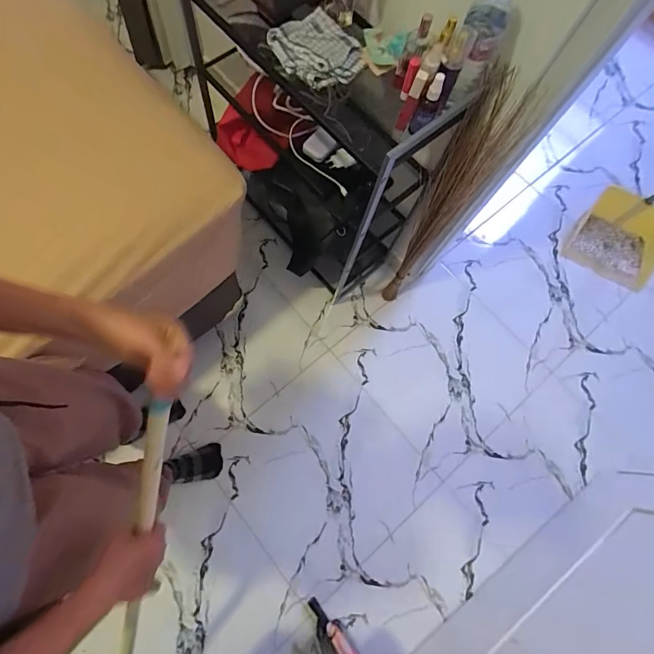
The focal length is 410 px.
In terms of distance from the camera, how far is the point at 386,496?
1.19 meters

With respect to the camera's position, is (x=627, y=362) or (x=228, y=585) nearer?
(x=228, y=585)

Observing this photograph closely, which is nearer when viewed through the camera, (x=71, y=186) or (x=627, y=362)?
(x=71, y=186)

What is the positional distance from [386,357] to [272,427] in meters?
0.41

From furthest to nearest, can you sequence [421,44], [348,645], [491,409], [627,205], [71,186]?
1. [627,205]
2. [491,409]
3. [348,645]
4. [71,186]
5. [421,44]

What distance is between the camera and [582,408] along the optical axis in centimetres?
133.1

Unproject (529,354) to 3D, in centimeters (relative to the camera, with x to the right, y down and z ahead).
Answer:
(63.9, 8.3, 135.7)

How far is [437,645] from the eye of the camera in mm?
1095

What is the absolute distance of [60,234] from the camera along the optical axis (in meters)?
0.97

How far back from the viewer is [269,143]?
3.239 ft

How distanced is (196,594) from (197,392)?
1.694 ft

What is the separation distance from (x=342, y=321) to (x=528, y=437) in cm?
64.9

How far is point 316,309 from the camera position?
131.4cm

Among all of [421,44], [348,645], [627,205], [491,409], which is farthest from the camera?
[627,205]

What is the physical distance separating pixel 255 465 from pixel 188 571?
309mm

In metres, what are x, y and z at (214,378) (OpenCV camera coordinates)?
(-0.345, 0.155, 1.221)

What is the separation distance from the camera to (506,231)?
1470 mm

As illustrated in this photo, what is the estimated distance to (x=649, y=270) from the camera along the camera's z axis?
146.6cm

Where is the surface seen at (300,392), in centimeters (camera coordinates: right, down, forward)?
(-8.4, 19.6, 124.6)

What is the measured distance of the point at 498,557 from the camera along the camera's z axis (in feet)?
3.87

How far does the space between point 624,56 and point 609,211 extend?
2.304ft

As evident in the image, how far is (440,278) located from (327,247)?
46.0cm

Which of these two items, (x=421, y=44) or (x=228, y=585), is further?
(x=228, y=585)
